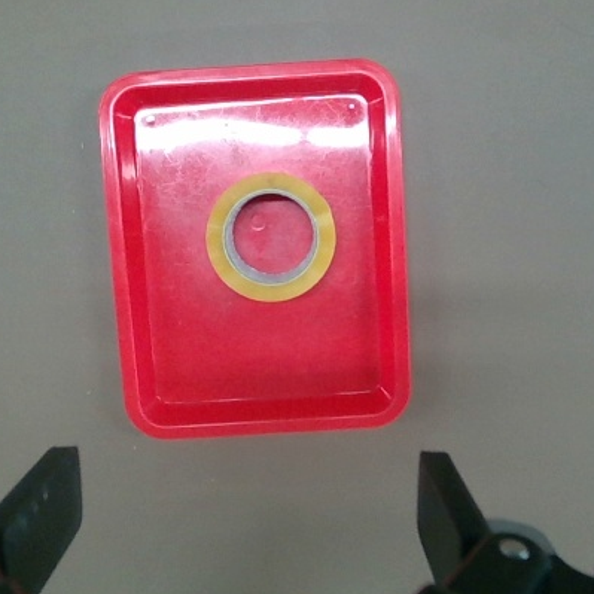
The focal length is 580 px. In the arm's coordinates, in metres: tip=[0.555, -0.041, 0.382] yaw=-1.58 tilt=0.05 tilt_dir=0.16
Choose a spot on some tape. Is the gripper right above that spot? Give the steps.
Tape: at (261, 286)
Going straight down, the gripper lands at: (280, 297)
Gap right in the picture ≈ -0.016 m
Gap up in the picture ≈ 0.010 m
Picture right, in the arm's axes = (cos(yaw), sin(yaw)) = (cos(-1.58), sin(-1.58)) = (-0.009, -1.000)
Picture up, in the arm's axes = (-sin(yaw), cos(yaw)) = (1.000, -0.009)
Move = gap right * picture right + gap up * picture up = -0.016 * (-0.009, -1.000) + 0.010 * (1.000, -0.009) = (0.010, 0.016) m
New position = tip + move = (0.555, -0.041) + (0.010, 0.016) = (0.565, -0.025) m
Distance to move = sqrt(0.010^2 + 0.016^2) = 0.019 m
Lined up (within 0.02 m)? 0.019 < 0.02, so yes
